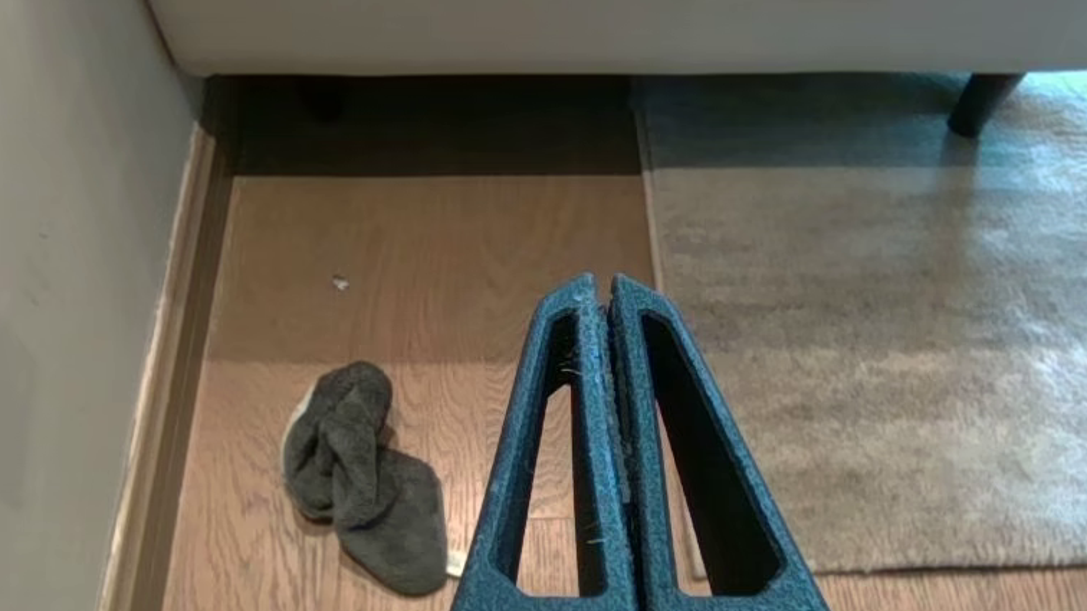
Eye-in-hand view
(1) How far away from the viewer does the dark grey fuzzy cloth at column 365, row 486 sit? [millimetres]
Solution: Looks like 691 mm.
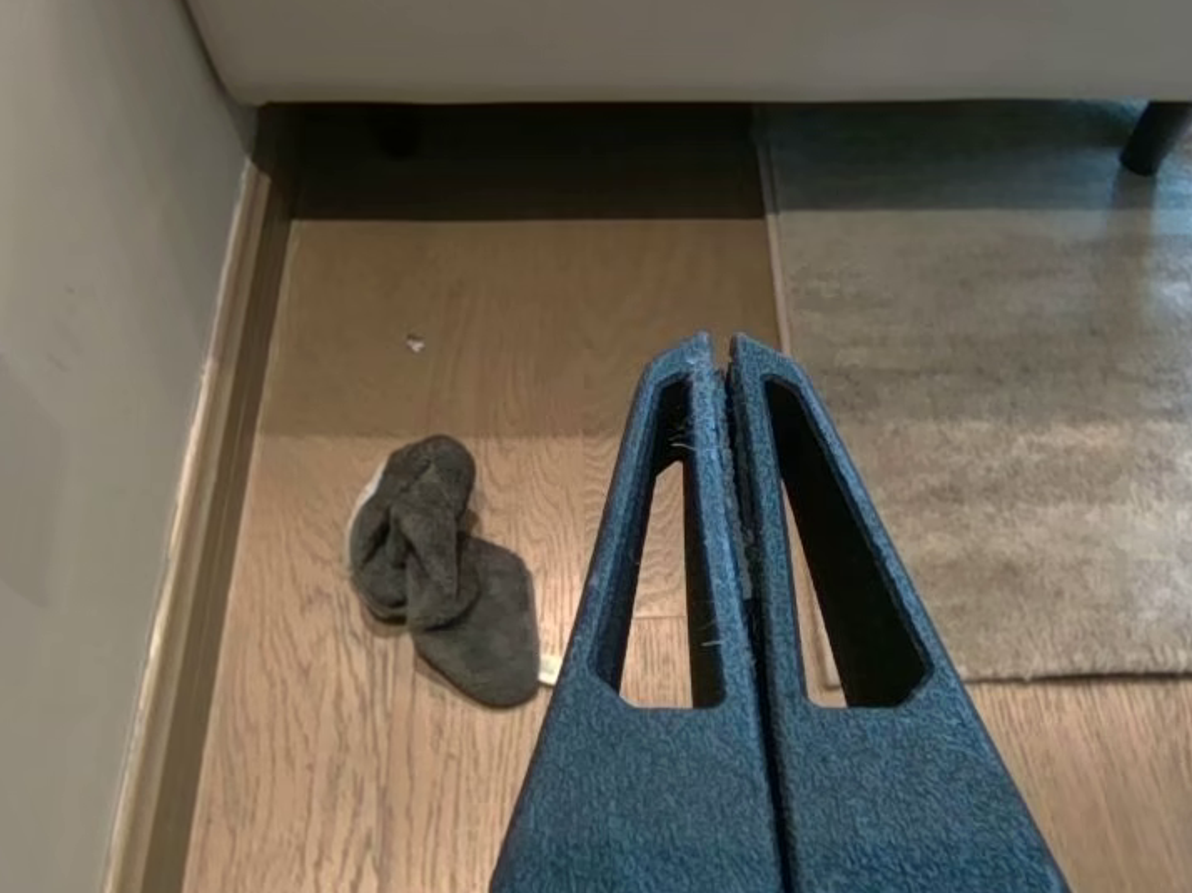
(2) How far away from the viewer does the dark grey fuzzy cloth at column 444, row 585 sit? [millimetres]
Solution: Looks like 691 mm.
